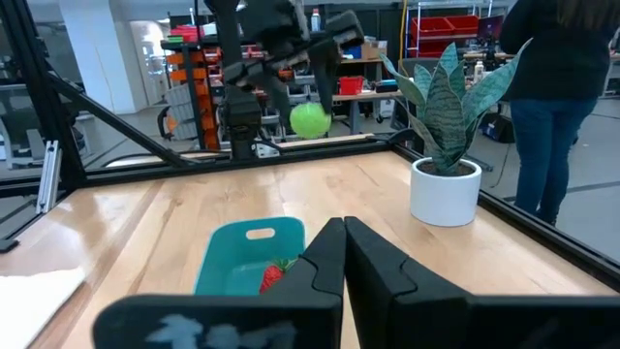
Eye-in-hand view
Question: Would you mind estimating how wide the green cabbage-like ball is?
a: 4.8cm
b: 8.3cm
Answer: a: 4.8cm

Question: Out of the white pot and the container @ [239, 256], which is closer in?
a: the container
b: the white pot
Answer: a: the container

